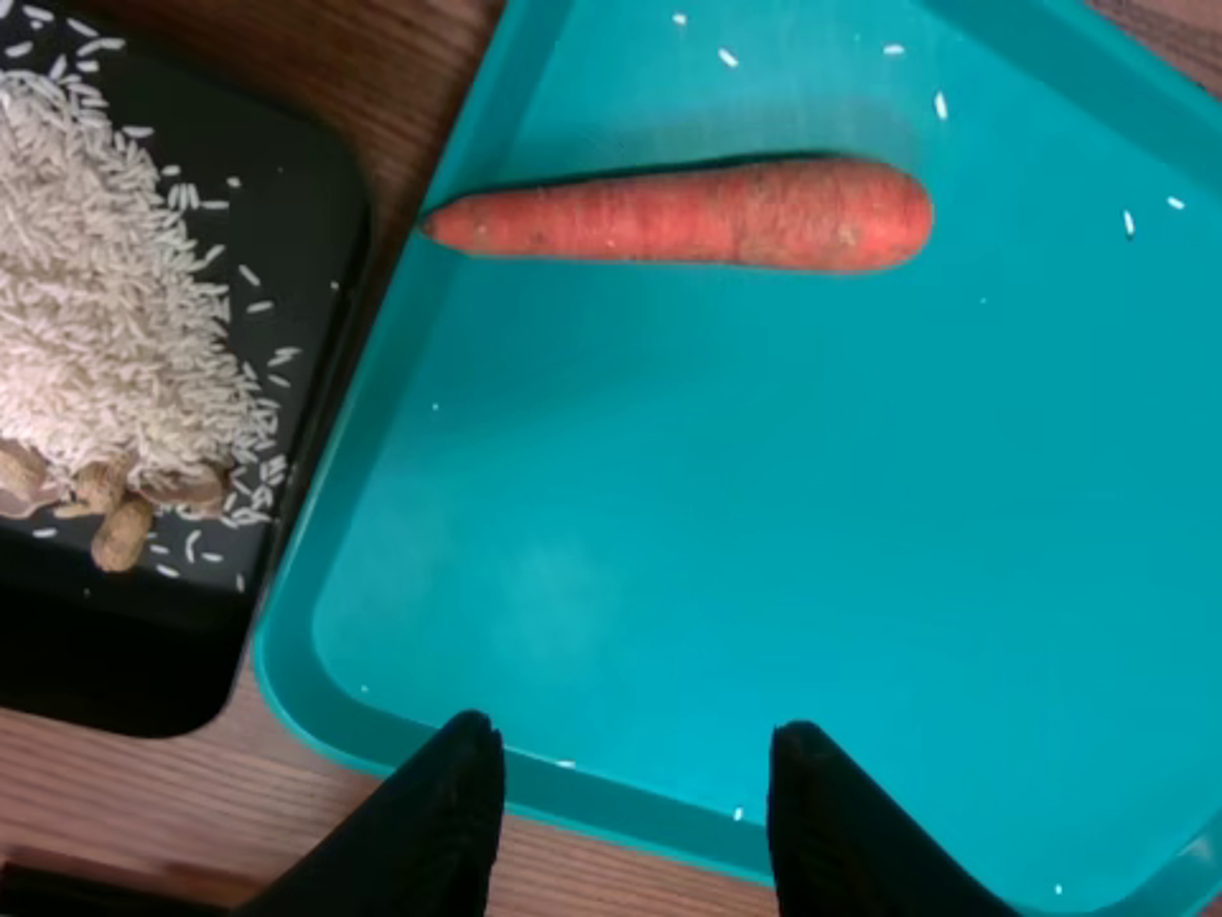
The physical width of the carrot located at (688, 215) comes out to two centimetres.
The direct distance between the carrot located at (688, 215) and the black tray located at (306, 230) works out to ten centimetres.
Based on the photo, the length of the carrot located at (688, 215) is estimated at thirteen centimetres.
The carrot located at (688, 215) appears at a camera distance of twenty centimetres.
